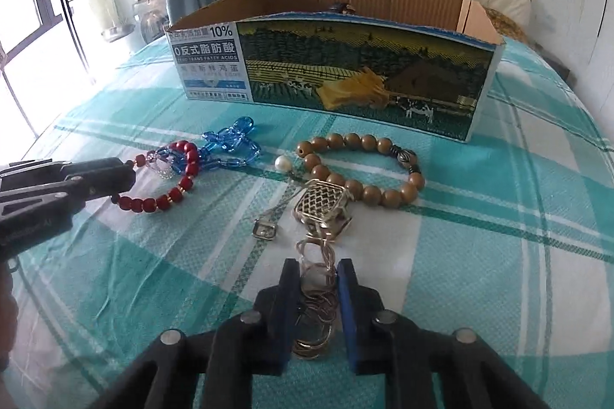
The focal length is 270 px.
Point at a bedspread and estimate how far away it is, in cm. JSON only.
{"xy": [525, 243], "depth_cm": 12.9}
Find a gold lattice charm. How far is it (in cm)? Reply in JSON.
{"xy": [322, 206], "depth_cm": 13.9}
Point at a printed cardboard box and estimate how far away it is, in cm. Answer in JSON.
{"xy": [415, 57], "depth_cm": 14.7}
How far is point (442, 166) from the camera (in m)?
0.170
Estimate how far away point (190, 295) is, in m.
0.121
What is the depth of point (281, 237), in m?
0.142
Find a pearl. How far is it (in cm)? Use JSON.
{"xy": [282, 164], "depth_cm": 16.4}
